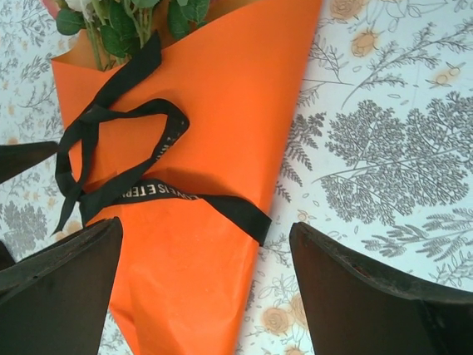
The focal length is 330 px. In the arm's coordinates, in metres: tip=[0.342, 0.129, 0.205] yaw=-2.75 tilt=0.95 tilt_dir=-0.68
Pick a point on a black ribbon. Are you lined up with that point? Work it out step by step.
Black ribbon: pixel (119, 190)
Going straight down, the gripper lands at: (319, 194)
Gap right in the picture ≈ -0.201 m
Gap up in the picture ≈ -0.004 m
Picture right, in the arm's axes = (cos(yaw), sin(yaw)) = (cos(-2.75), sin(-2.75)) = (-0.924, -0.382)
Picture up, in the arm's axes = (-sin(yaw), cos(yaw)) = (0.382, -0.924)
Move = gap right × picture right + gap up × picture up = -0.201 × (-0.924, -0.382) + (-0.004) × (0.382, -0.924) = (0.184, 0.080) m
New position = tip + move = (0.342, 0.129) + (0.184, 0.080) = (0.526, 0.209) m
Distance to move = √(0.184² + 0.080²) = 0.201 m
Lined up (within 0.02 m)? 0.201 ≥ 0.02, so no
